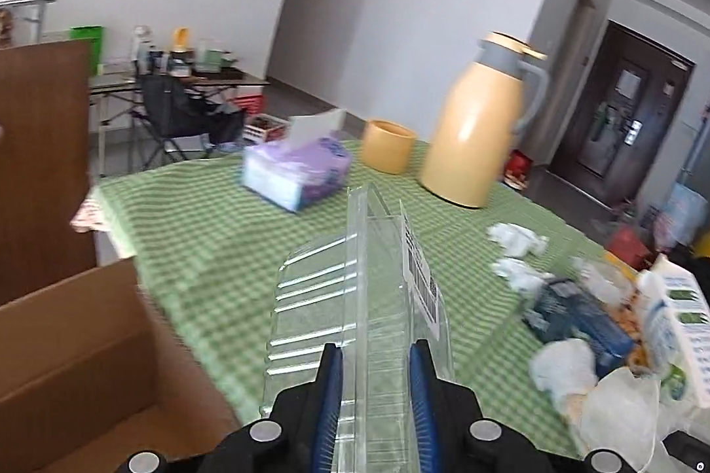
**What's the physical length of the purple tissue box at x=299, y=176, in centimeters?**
About 15.0 centimeters.

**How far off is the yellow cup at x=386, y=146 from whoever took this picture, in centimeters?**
About 70.1 centimeters.

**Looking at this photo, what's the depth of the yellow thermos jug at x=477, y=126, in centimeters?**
About 62.7 centimeters.

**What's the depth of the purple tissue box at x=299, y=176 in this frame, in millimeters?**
About 489 millimeters.

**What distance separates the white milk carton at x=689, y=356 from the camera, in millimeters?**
About 316 millimeters.

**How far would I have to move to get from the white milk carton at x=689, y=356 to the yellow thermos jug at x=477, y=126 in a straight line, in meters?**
About 0.473 meters.

